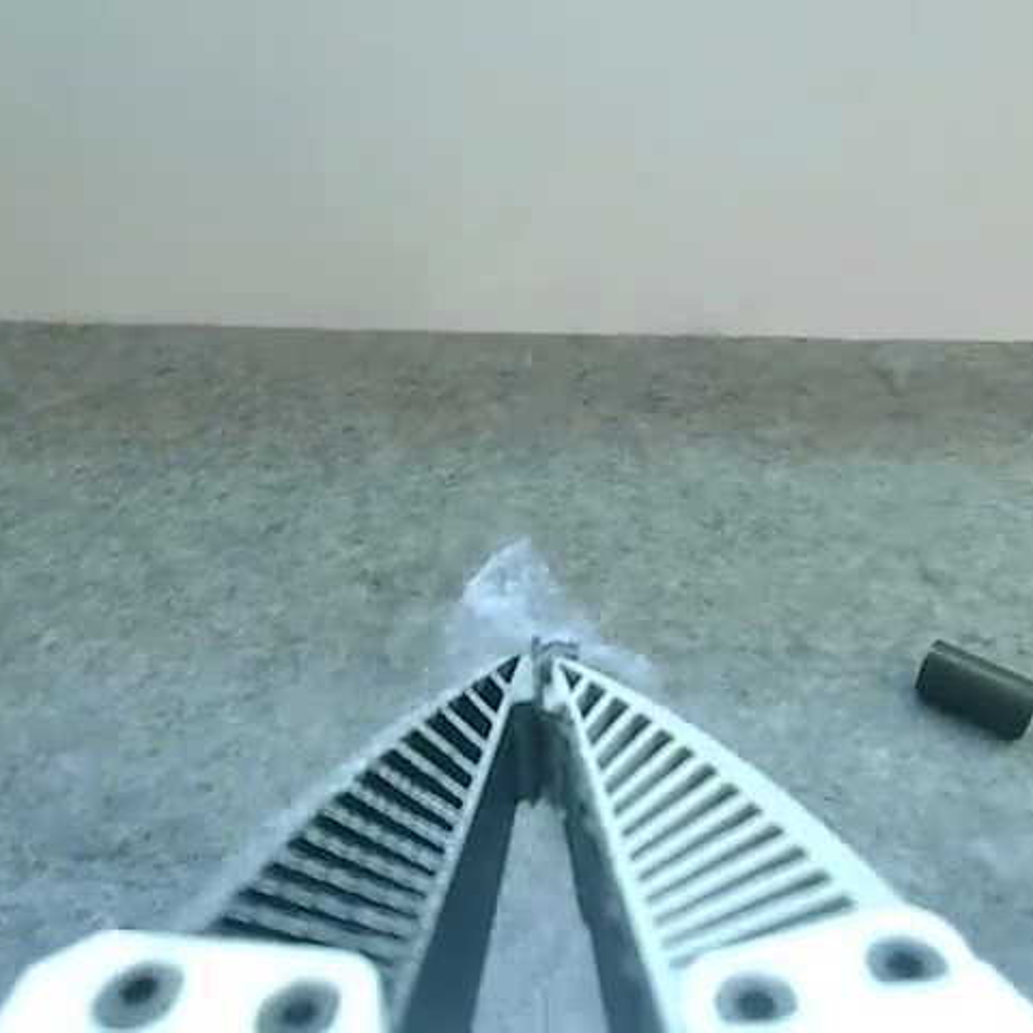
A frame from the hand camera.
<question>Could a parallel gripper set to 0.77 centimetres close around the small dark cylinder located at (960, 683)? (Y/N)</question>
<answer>N</answer>
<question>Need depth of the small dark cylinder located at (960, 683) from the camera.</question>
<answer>~0.298 metres</answer>
